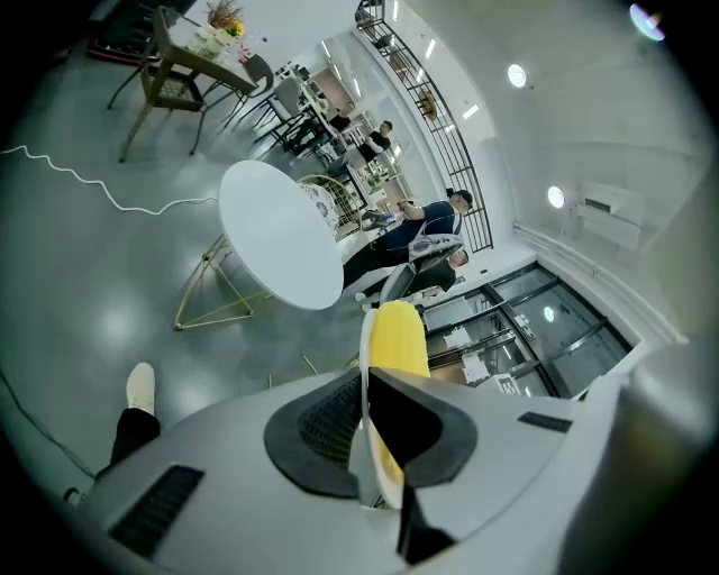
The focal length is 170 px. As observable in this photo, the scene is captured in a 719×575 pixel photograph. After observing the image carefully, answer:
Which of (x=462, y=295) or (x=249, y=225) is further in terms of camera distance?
(x=462, y=295)

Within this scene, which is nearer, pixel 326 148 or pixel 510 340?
pixel 510 340

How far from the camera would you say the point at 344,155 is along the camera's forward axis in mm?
1874

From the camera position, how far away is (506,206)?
3989mm

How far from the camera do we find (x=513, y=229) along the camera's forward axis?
14.081 ft

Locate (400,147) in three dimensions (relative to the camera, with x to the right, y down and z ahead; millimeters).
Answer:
(1059, -3751, 3786)

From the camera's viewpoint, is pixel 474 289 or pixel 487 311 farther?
pixel 474 289

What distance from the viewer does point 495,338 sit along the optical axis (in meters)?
3.032

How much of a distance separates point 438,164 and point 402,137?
3.950ft

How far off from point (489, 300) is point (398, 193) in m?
3.921

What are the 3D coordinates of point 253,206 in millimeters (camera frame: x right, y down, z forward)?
(-262, -195, 350)

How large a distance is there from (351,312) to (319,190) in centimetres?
155.9

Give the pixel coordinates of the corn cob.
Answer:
(396, 338)

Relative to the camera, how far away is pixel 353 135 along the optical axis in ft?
11.736

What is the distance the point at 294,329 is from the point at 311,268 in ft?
2.831

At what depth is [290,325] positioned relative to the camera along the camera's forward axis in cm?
117.0

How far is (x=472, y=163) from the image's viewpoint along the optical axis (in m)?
3.589

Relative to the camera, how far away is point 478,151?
11.029 ft
